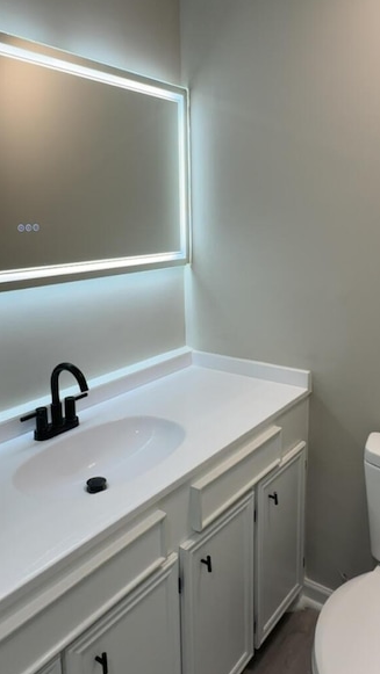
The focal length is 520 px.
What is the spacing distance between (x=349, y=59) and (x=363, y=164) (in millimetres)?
337

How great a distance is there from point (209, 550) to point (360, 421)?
69cm

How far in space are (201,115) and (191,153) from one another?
0.15 m

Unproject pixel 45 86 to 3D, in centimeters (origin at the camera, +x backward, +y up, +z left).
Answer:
(-151, 76, 43)

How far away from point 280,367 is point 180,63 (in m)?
1.25

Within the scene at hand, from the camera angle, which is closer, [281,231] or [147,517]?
[147,517]

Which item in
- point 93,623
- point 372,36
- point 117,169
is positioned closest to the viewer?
point 93,623

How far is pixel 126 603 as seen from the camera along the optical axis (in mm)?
1225

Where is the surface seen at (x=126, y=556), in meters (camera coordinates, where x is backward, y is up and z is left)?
(-1.21, -0.47, 0.13)

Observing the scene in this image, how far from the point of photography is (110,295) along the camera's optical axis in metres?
1.85

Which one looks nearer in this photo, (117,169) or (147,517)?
(147,517)

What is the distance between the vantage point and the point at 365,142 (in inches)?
62.3

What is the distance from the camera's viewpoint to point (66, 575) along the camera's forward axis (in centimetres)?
108

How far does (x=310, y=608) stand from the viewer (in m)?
2.08

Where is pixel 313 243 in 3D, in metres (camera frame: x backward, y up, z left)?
(-1.77, 0.34, -0.43)

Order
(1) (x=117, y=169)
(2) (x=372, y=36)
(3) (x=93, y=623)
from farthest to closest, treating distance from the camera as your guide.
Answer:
(1) (x=117, y=169)
(2) (x=372, y=36)
(3) (x=93, y=623)

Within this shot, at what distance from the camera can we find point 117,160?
178cm

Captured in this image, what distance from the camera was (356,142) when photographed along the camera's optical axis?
5.24 ft

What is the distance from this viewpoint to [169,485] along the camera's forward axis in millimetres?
1288

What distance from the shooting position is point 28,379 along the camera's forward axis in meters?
1.62

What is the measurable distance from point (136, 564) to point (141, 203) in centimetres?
119

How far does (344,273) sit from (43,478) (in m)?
1.12

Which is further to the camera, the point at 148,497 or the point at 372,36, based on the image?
the point at 372,36
